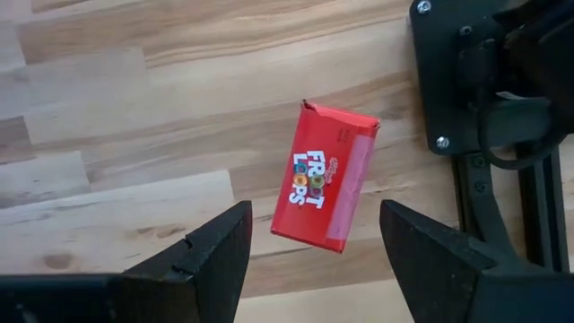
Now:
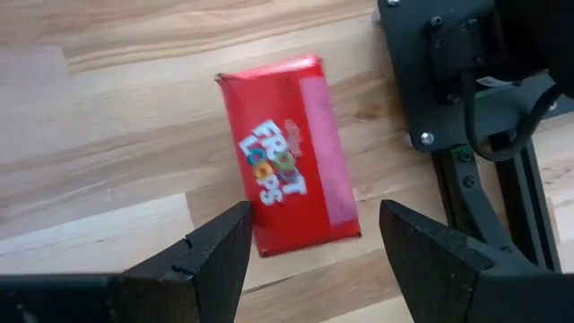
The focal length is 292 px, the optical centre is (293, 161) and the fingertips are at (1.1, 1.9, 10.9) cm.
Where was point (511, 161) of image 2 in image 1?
[530, 168]
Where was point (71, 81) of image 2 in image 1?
[147, 74]
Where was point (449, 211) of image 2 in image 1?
[461, 210]
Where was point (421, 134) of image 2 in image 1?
[437, 138]
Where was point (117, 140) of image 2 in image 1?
[179, 123]
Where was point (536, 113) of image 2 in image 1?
[561, 126]
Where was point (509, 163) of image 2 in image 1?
[529, 170]
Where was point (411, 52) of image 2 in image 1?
[437, 59]
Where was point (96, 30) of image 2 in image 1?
[167, 33]
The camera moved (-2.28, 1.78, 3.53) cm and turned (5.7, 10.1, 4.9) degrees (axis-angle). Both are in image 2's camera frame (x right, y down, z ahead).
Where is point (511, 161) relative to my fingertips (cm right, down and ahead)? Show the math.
In image 1: (530, 168)
Lens distortion: small
With the camera's turn undone = (530, 168) rotated by (-5.7, -10.1, -4.9) degrees = (456, 179)
Shift in x = 456 - 511 = -55 px
Pixels from centre = 456 - 293 = 163 px
Depth = (focal length × move right - pixels from centre × move ahead) / shift = (292 × (-2.28) - 163 × 3.53) / (-55) = (-665.76 - 575.39) / (-55) = -1241.15 / (-55) = 22.6 cm
Right of the camera ≈ 17.2 cm
Down from the camera ≈ -0.1 cm
Offset = (right, down, depth) - fingertips = (17.2, -0.1, 22.6) - (1.1, 1.9, 10.9) = (16.1, -2.0, 11.7) cm
Would the fingertips close on that exact spot? no
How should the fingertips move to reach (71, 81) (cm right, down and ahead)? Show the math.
In image 1: (147, 74)
Lens distortion: small
With the camera's turn undone = (147, 74) rotated by (-5.7, -10.1, -4.9) degrees = (74, 113)
Shift in y = 113 - 81 = 32 px
Pixels from centre = 113 - 161 = -48 px
Depth = (focal length × move down - pixels from centre × move ahead) / shift = (292 × 1.78 - (-48) × 3.53) / 32 = (519.76 - (-169.44)) / 32 = 689.2 / 32 = 21.5 cm
Right of the camera ≈ -16.6 cm
Down from the camera ≈ -6.0 cm
Offset = (right, down, depth) - fingertips = (-16.6, -6.0, 21.5) - (1.1, 1.9, 10.9) = (-17.7, -7.9, 10.6) cm
Would the fingertips close on that exact spot? no
